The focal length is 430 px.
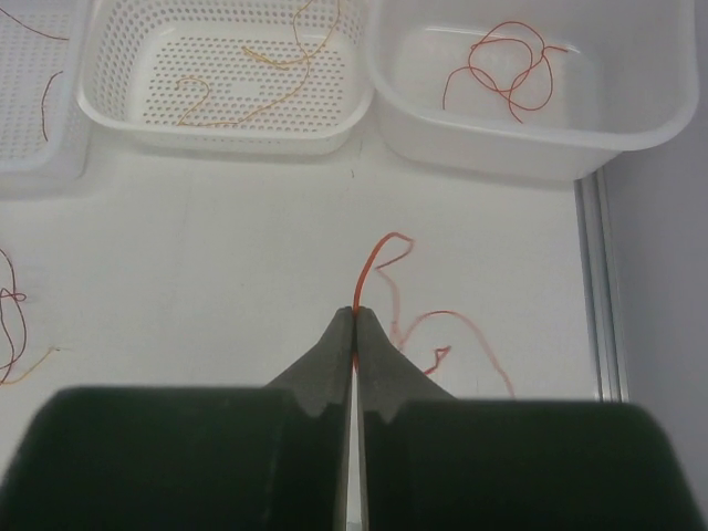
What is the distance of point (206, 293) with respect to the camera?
52.5 cm

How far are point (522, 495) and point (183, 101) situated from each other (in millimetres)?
665

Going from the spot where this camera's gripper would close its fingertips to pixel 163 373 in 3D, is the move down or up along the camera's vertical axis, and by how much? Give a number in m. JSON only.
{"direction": "down", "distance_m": 0.111}

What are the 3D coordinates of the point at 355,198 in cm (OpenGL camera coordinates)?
(-0.7, 8.6, -56.3)

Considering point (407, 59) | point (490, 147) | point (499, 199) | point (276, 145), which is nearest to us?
point (490, 147)

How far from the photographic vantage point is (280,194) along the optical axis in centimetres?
56.3

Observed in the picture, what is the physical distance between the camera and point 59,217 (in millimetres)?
551

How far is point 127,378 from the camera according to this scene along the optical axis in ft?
1.63

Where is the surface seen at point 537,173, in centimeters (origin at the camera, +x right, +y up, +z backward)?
(22.3, 11.5, -54.4)

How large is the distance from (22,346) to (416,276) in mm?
488

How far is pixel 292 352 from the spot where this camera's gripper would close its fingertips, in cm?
37.6

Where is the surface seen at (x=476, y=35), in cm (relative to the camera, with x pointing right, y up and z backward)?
(17.1, 34.1, -64.0)

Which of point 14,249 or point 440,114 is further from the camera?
point 14,249

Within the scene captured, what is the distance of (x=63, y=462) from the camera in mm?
29

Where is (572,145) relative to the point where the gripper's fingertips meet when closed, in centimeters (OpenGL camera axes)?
(21.2, 13.6, -27.8)

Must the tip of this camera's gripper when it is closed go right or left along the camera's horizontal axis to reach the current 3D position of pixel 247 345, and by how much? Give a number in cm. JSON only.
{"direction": "left", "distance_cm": 13.4}

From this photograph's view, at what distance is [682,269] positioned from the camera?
0.46 metres

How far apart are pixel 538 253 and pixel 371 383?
20.36 inches

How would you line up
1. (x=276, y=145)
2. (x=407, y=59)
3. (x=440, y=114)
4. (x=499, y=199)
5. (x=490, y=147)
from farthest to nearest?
1. (x=407, y=59)
2. (x=499, y=199)
3. (x=276, y=145)
4. (x=490, y=147)
5. (x=440, y=114)

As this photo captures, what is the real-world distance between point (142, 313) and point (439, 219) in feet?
1.28

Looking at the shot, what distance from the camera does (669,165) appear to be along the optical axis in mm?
487

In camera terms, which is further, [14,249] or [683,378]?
[14,249]

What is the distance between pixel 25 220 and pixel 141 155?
16.9 centimetres

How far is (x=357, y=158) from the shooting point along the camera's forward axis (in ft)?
1.90

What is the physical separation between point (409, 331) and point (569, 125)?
0.37 metres

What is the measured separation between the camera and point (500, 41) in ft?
2.10

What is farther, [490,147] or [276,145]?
[276,145]
